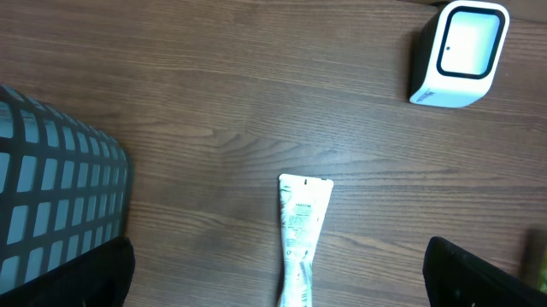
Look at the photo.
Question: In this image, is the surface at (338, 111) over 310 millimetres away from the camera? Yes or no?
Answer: yes

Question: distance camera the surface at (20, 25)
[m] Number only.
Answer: 0.433

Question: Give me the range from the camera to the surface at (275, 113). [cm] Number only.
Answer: 42.2

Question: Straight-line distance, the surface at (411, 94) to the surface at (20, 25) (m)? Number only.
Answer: 0.616

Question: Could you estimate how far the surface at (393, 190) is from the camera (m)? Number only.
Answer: 0.412

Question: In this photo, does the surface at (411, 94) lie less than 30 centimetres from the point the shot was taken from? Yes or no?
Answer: no

